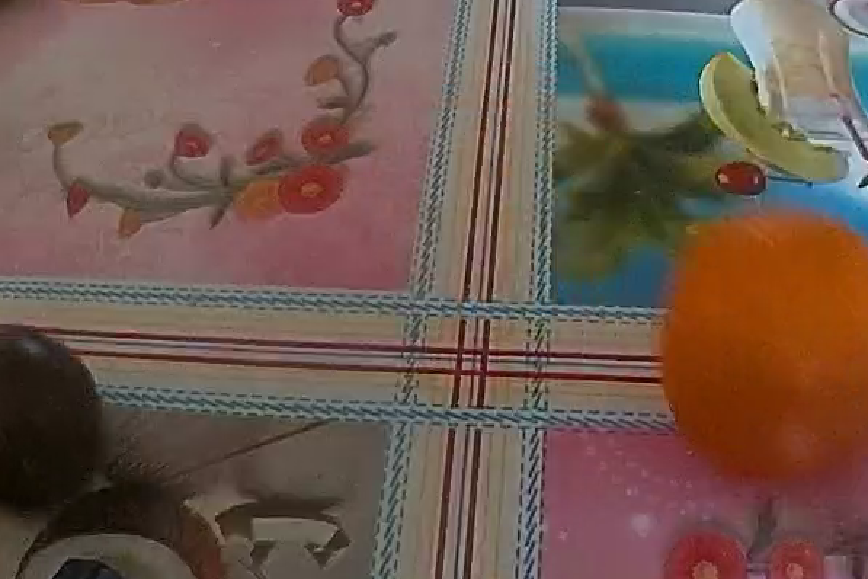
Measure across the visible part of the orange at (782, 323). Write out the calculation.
Real size ≈ 3.6 cm
Opposite edges: (782, 211), (782, 480)
Size in the image = 480 - 211 = 269 px
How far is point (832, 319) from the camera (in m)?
0.11
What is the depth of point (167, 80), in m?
0.17
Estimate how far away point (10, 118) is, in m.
0.17
